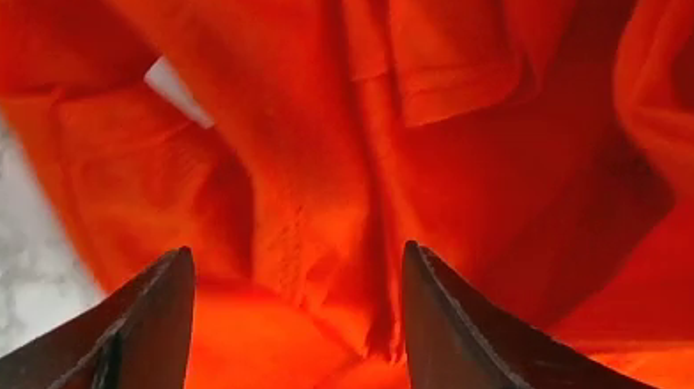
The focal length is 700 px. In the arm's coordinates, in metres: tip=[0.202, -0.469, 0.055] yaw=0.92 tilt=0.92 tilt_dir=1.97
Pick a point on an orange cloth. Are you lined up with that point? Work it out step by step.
Orange cloth: at (510, 9)
Spot straight below the gripper: (221, 239)
Error right in the picture: about 0.086 m
Error up in the picture: about 0.062 m
Picture right, in the arm's axes = (cos(yaw), sin(yaw)) = (cos(0.92), sin(0.92)) = (0.606, 0.796)
Picture up, in the arm's axes = (-sin(yaw), cos(yaw)) = (-0.796, 0.606)
Move = error right * picture right + error up * picture up = 0.086 * (0.606, 0.796) + 0.062 * (-0.796, 0.606) = (0.003, 0.106) m
New position = tip + move = (0.202, -0.469) + (0.003, 0.106) = (0.205, -0.363) m
Distance to move = sqrt(0.003^2 + 0.106^2) = 0.106 m
Lined up (within 0.02 m)? 0.106 >= 0.02, so no
